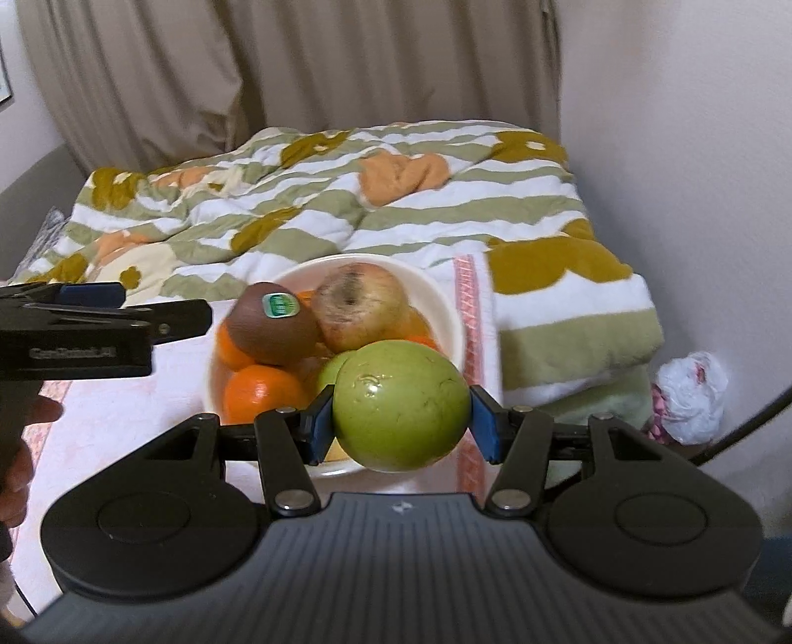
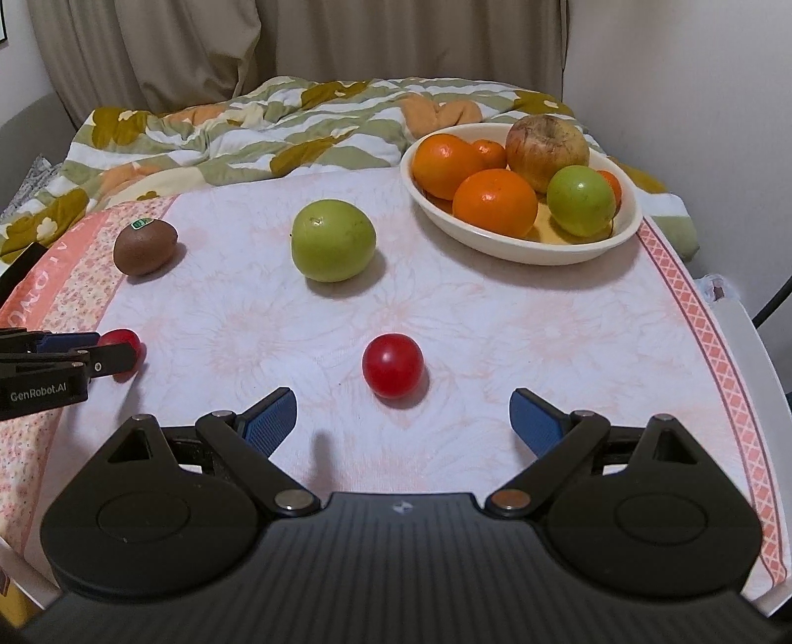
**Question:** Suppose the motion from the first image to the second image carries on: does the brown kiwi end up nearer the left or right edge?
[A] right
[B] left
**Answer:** [B]

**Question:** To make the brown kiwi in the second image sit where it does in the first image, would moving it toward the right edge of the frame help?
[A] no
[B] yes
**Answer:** [B]

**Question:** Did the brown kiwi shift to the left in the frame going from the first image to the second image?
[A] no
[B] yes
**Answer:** [B]

